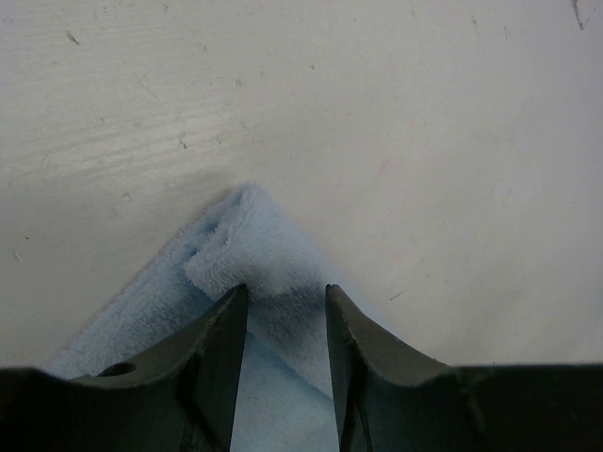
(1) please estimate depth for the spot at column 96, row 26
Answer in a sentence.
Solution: The spot at column 96, row 26 lies at roughly 13.8 centimetres from the camera.
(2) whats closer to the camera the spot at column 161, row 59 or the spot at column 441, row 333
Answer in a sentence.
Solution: Weighing the spot at column 161, row 59 against the spot at column 441, row 333 for camera distance, the nearer is the spot at column 161, row 59.
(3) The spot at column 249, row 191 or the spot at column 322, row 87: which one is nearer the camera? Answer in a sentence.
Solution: Looking at the spot at column 249, row 191 and the spot at column 322, row 87, what sits nearer the lens is the spot at column 249, row 191.
